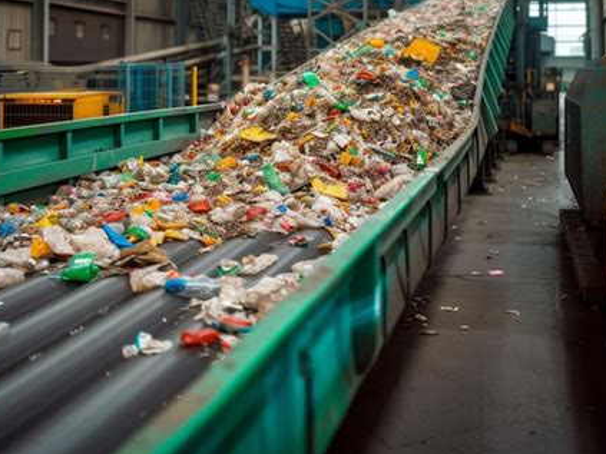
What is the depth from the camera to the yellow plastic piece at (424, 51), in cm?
725.0
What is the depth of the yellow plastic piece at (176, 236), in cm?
369.7
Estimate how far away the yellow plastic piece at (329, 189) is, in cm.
438.5
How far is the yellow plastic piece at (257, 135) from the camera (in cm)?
542.6
